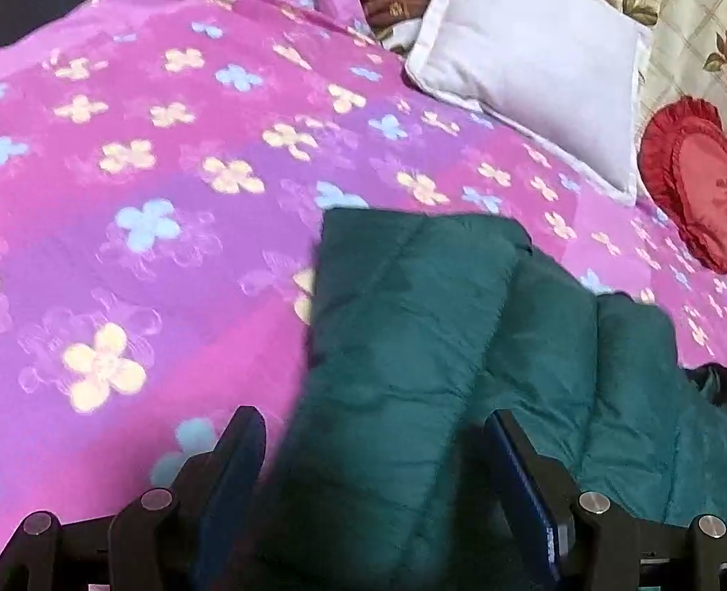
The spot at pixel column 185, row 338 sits 0.176 m from the camera.
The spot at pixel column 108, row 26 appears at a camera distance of 0.329 m.
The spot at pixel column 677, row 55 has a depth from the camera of 0.607 m.
